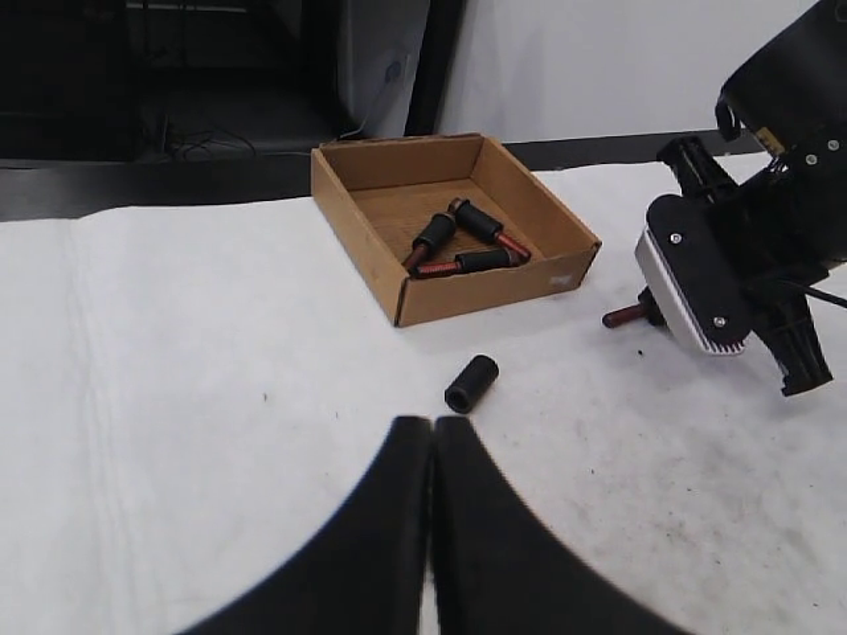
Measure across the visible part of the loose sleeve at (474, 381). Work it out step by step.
Physical span ≈ 3.7 cm
Endpoints: (451, 408), (493, 360)
Span in the image = sqrt((493 - 451)^2 + (408 - 360)^2) = 64 px
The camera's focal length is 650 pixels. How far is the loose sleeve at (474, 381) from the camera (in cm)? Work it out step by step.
Distance = focal length * physical span / span in the image = 650 * 3.7 / 64 = 37.6 cm
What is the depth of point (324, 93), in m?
2.15
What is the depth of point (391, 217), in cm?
48.8
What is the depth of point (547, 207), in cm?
48.2
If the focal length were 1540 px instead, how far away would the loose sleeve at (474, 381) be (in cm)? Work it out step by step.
Distance = focal length * physical span / span in the image = 1540 * 3.7 / 64 = 89.0 cm
